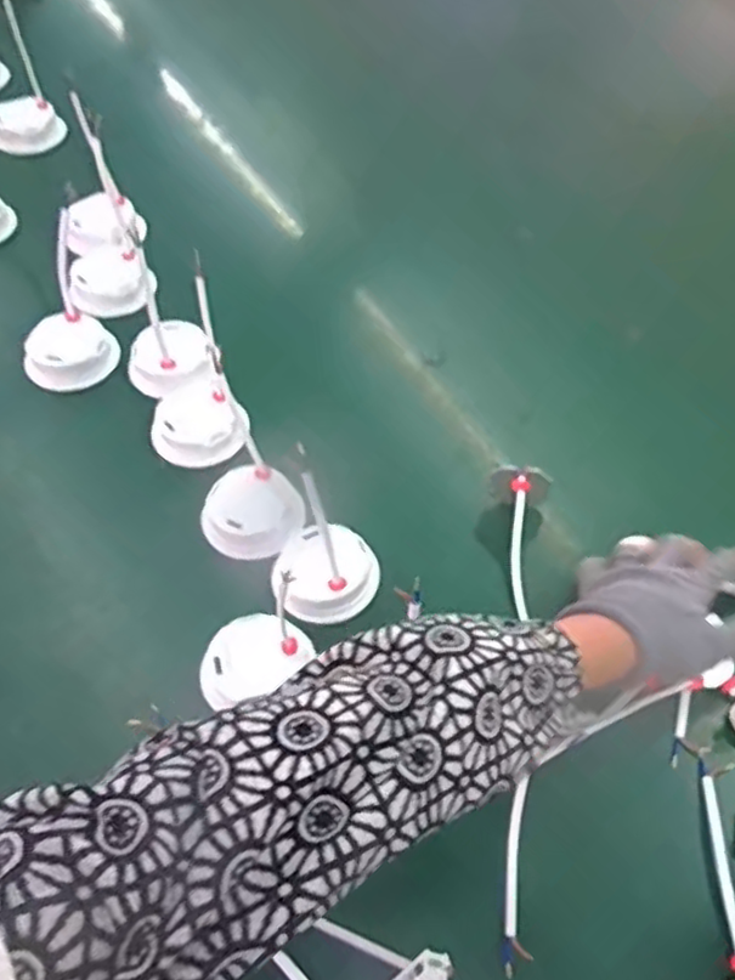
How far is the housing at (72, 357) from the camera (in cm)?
65.2
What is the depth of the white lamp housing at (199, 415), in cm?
61.9
